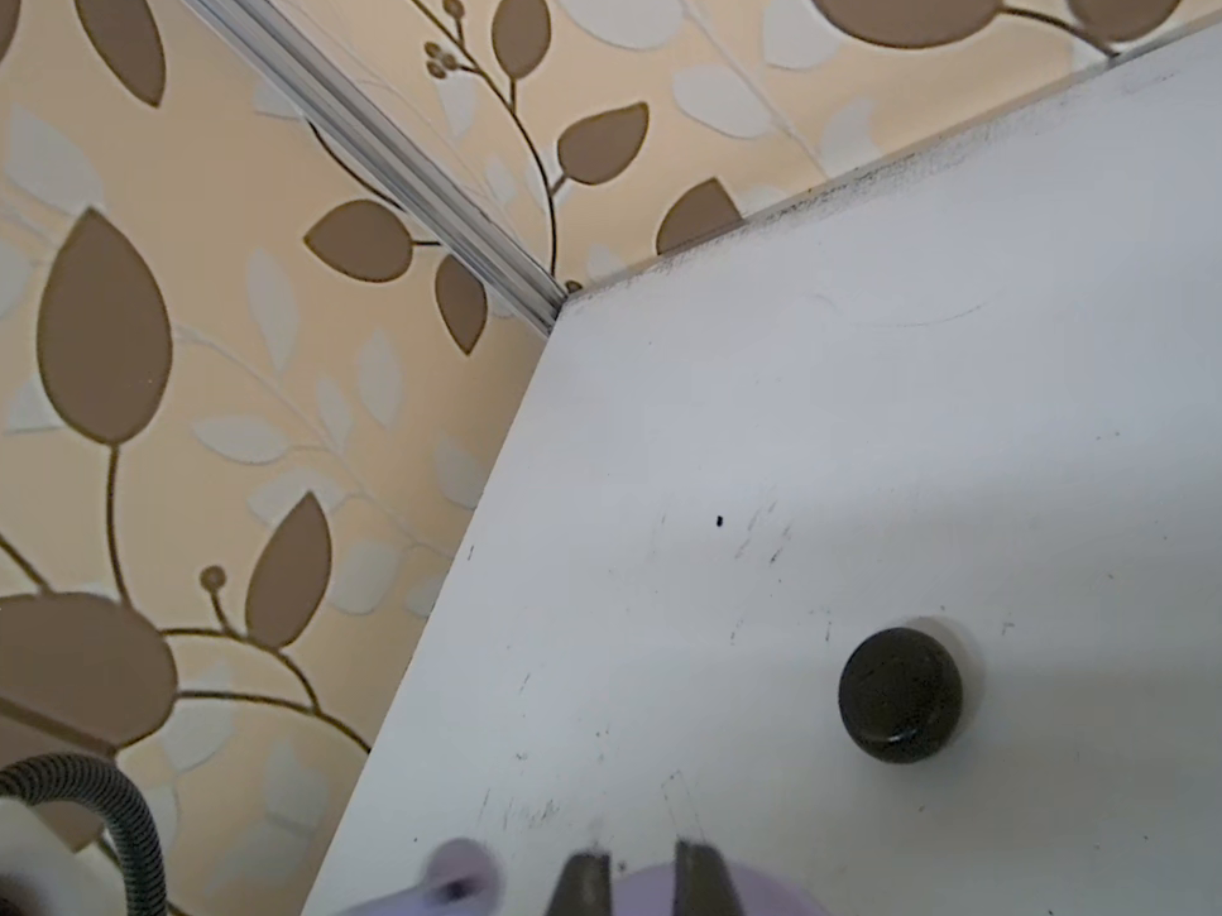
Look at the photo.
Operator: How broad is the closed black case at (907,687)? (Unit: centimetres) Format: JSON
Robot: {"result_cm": 4.8}
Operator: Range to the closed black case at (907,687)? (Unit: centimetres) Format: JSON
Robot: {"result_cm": 32.8}
